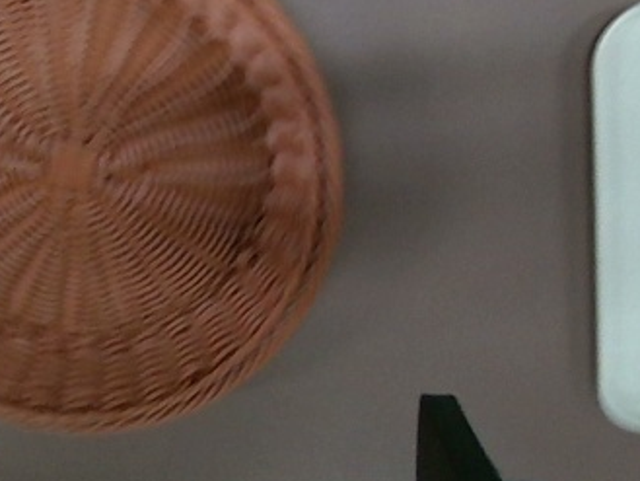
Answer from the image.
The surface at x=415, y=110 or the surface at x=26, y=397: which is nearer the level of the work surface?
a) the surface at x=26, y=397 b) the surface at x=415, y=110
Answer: b
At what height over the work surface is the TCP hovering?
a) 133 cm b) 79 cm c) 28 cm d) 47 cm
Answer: c
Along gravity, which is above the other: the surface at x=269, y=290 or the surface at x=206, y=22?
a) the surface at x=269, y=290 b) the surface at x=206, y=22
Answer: a
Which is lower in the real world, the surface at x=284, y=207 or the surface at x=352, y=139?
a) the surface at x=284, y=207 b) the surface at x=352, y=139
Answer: b
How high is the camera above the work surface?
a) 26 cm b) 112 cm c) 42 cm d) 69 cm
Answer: c
